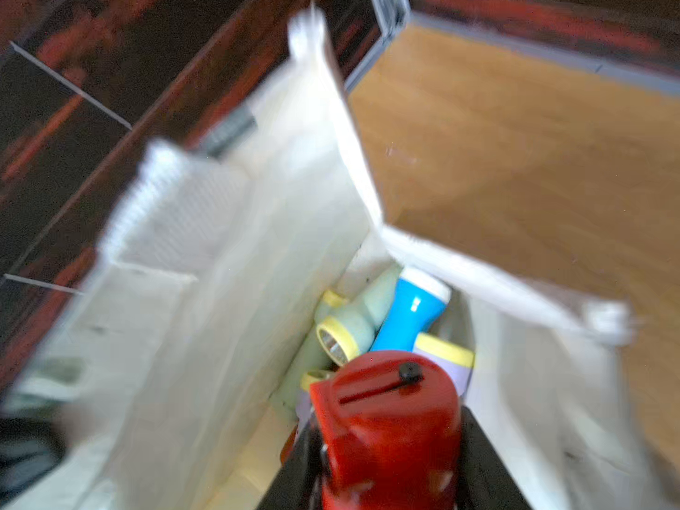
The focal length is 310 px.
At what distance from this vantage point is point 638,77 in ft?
0.971

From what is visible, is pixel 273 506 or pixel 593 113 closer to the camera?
pixel 273 506

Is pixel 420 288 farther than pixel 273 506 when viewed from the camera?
Yes

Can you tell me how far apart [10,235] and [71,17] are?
0.240 meters

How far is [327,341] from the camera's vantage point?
0.271m

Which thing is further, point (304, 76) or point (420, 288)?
point (420, 288)

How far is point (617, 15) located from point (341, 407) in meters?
0.466

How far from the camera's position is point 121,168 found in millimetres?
441

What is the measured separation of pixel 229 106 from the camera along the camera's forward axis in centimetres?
47.2

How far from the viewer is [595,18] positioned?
1.038ft

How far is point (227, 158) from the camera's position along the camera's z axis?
0.310 ft

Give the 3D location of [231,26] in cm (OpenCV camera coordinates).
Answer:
(-13.8, -27.6, 42.0)

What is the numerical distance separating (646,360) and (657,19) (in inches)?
12.57

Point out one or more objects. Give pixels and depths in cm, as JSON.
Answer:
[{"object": "blue flashlight", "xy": [409, 316], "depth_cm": 25.1}, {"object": "red flashlight", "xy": [386, 420], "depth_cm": 7.5}]

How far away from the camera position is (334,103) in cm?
12.6

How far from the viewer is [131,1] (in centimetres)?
35.8

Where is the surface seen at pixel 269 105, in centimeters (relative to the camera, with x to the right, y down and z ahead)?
(-2.1, -4.3, 9.9)

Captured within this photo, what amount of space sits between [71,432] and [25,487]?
0.046 ft
